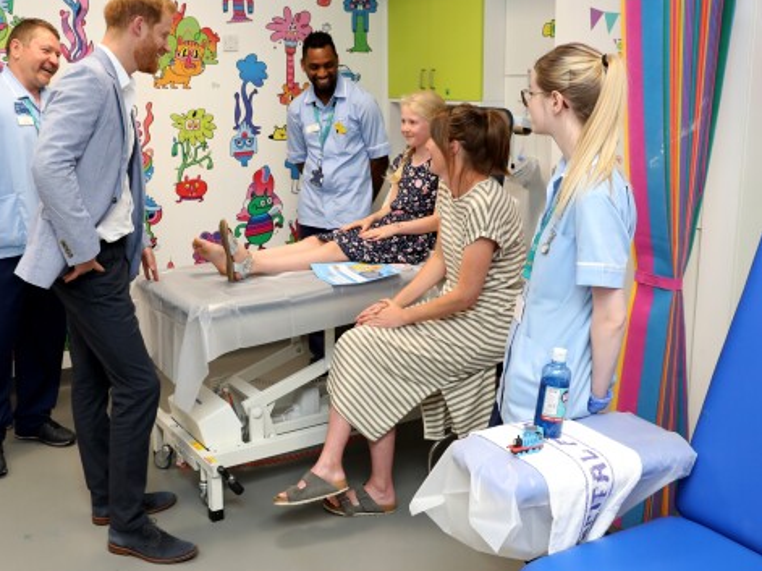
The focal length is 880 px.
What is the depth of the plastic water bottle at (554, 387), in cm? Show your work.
Edge pixels: (560, 347), (546, 438)
Actual size ≈ 18.3 cm
Apparent size = √((560 − 546)² + (438 − 347)²) = 92 px
Depth = focal length × actual size ÷ apparent size = 880 × 18.3 ÷ 92 = 175.0 cm
